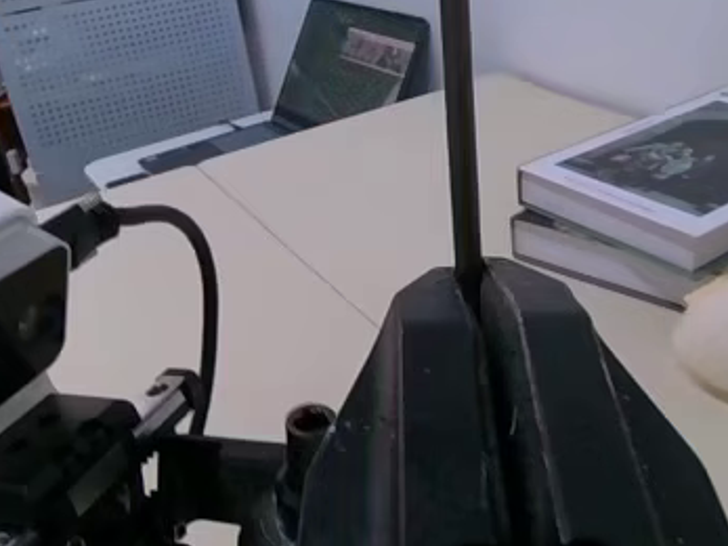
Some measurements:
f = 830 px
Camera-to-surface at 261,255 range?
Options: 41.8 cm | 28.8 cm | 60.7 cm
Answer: 60.7 cm
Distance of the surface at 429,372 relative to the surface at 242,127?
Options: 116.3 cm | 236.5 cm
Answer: 116.3 cm
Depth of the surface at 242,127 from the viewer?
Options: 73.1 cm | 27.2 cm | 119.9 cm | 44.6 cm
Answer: 119.9 cm
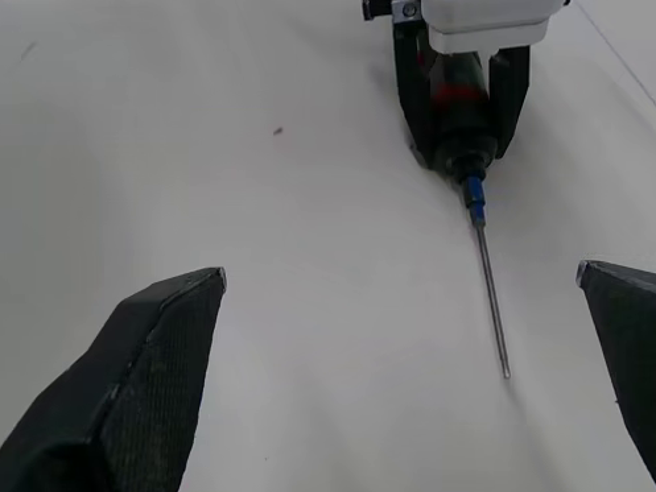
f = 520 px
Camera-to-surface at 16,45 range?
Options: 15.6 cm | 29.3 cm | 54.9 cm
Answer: 29.3 cm
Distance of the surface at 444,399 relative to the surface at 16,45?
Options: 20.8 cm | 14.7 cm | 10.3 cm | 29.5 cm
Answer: 29.5 cm
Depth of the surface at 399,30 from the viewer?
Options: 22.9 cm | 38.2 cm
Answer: 22.9 cm
